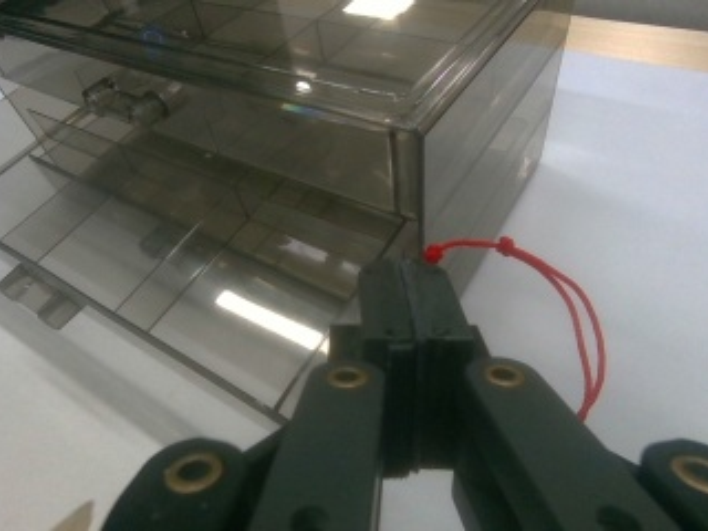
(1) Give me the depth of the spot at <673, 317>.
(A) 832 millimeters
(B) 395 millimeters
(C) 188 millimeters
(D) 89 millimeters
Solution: C
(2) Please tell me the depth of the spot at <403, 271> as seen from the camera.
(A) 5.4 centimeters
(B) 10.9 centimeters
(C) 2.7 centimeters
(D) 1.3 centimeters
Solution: B
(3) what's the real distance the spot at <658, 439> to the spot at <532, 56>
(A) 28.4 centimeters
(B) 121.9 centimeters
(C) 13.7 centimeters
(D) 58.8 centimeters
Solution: C
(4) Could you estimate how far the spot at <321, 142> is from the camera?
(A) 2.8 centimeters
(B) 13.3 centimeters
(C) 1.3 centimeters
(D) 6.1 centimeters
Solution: B
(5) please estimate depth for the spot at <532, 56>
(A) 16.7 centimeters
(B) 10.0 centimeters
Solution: A
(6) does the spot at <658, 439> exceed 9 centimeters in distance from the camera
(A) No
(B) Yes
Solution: B
